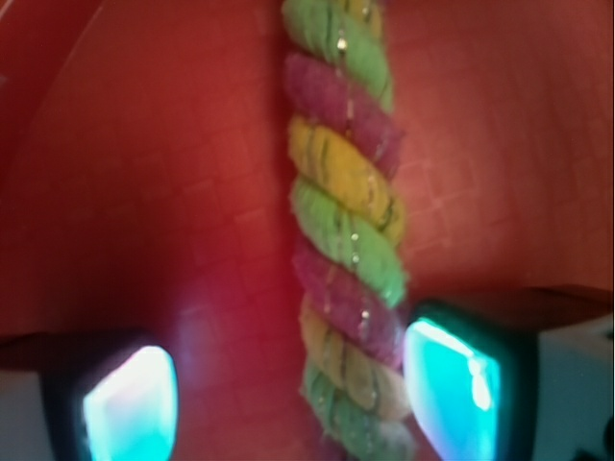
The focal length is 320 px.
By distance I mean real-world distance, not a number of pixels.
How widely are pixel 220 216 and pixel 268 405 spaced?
0.049m

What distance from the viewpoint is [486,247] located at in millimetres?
77

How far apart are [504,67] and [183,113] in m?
0.080

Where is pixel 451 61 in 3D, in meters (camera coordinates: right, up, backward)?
(0.039, 0.042, -0.074)

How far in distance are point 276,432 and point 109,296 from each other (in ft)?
0.180

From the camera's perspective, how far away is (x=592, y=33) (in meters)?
0.073

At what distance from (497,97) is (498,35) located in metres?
0.016

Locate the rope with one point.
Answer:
[341,192]

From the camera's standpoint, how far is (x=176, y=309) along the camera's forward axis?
0.078m

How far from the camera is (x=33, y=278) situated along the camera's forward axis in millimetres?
76

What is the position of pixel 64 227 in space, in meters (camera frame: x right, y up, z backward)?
(-0.057, 0.002, -0.076)

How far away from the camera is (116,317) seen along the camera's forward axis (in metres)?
0.078

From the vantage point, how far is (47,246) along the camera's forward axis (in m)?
0.076

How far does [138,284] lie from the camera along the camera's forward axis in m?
0.077

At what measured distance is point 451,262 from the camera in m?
0.077
